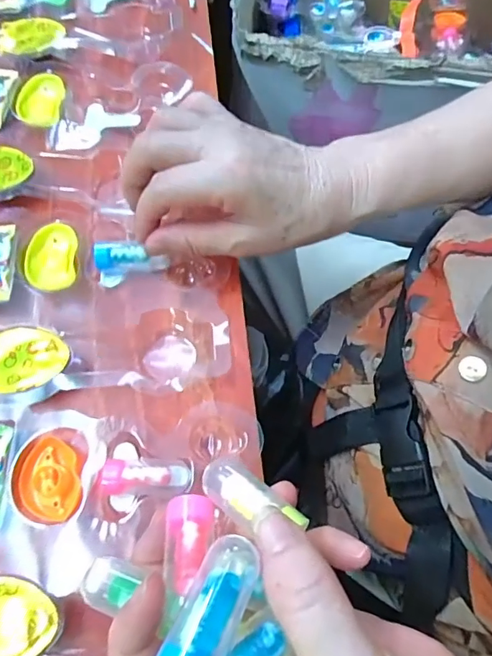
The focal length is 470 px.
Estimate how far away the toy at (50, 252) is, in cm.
30.7
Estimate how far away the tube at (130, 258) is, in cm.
30.6
